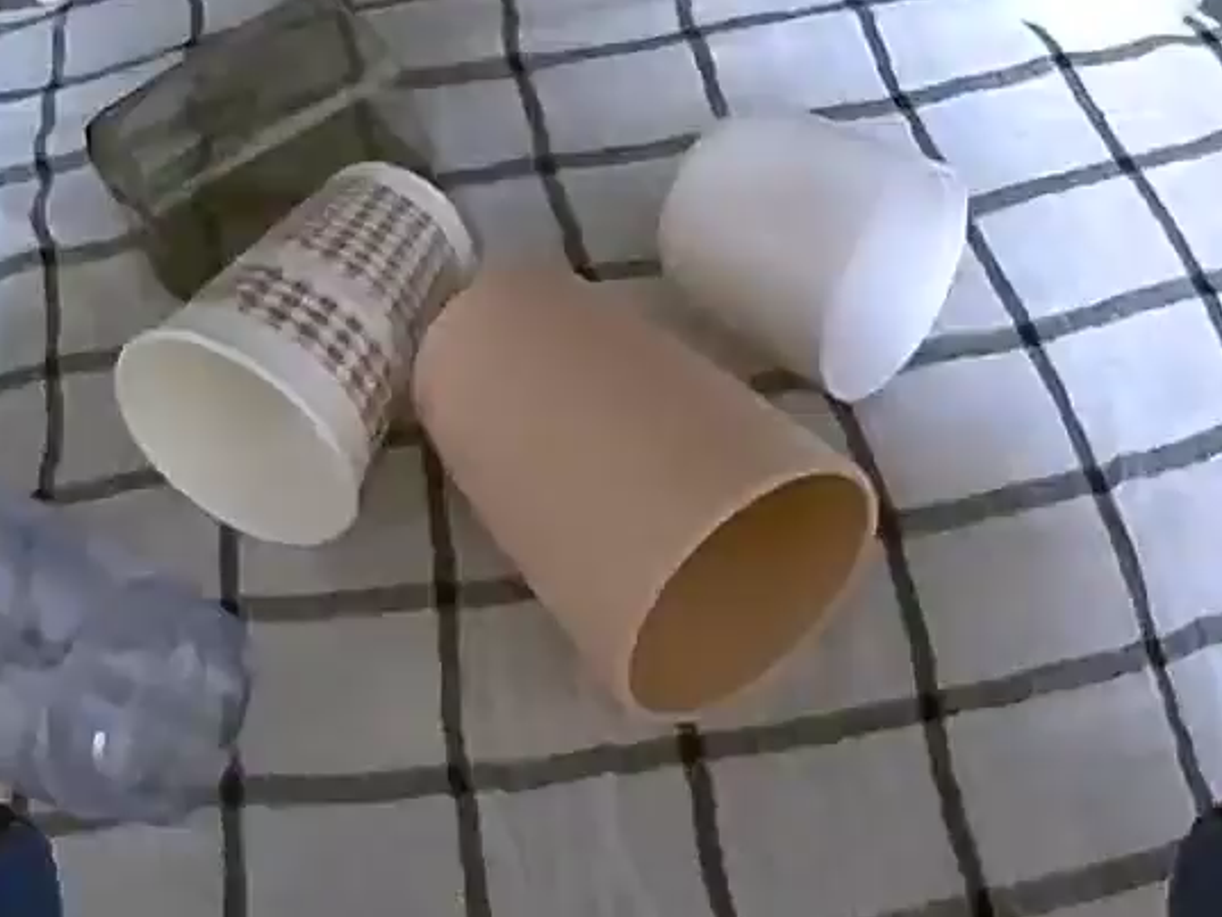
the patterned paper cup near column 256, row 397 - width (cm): 5.8
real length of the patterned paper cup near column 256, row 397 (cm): 10.7
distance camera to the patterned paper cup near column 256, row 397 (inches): 13.2
